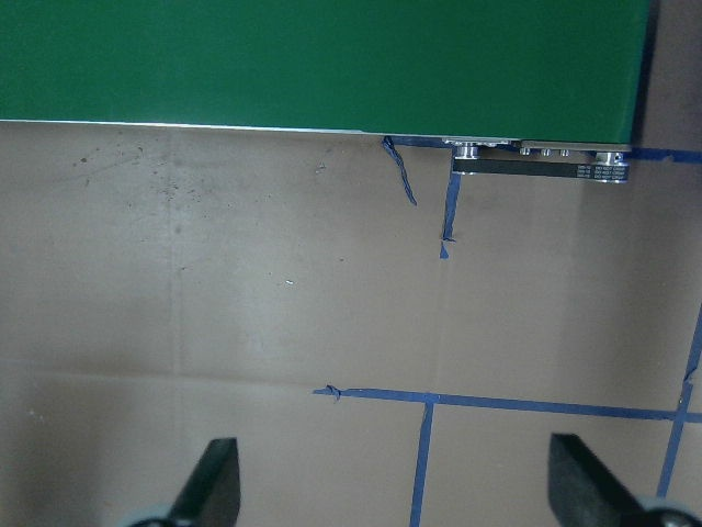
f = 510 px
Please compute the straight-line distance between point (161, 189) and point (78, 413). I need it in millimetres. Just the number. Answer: 247
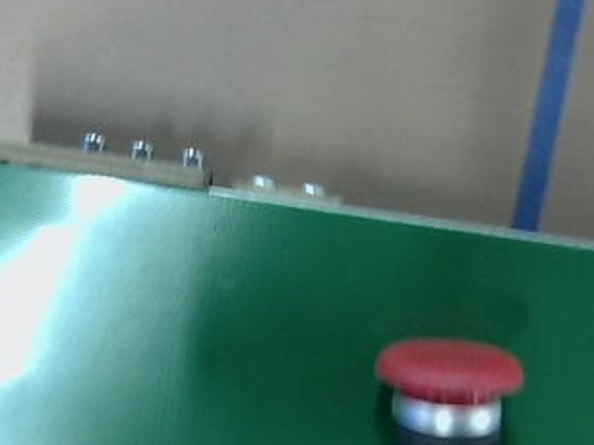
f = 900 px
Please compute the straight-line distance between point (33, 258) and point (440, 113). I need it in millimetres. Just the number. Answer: 155
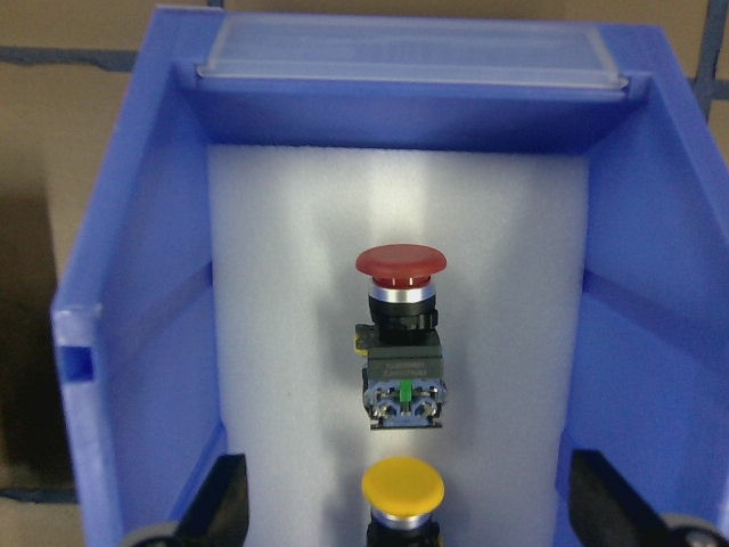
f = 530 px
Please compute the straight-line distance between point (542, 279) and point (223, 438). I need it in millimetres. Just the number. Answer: 173
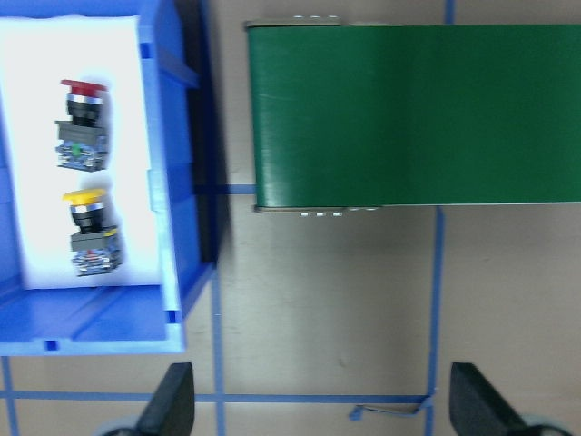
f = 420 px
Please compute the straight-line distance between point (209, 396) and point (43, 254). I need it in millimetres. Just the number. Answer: 234
